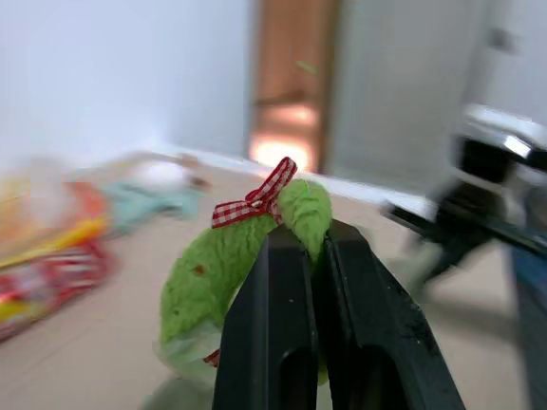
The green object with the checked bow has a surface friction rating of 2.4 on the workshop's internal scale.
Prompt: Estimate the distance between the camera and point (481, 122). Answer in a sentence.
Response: It's roughly 26.5 centimeters from the lens.

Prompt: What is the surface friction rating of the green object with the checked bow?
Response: 2.4 on the internal scale

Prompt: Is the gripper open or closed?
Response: The gripper is closed around an object.

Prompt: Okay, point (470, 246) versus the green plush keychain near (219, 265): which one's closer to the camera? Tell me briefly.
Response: Should be the green plush keychain near (219, 265).

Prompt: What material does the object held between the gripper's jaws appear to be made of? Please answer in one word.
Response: Fabric

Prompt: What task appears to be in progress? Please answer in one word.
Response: Grasping

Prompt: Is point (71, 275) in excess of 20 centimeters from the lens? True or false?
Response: true

